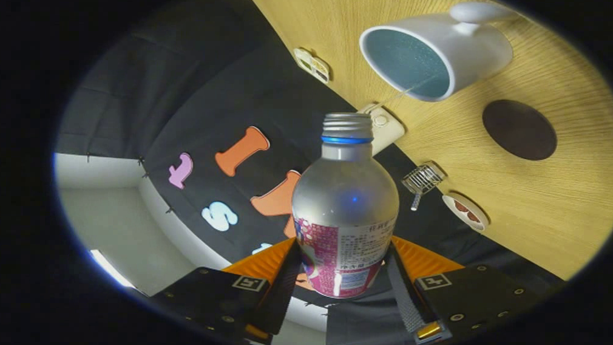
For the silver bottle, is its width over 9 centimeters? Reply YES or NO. NO
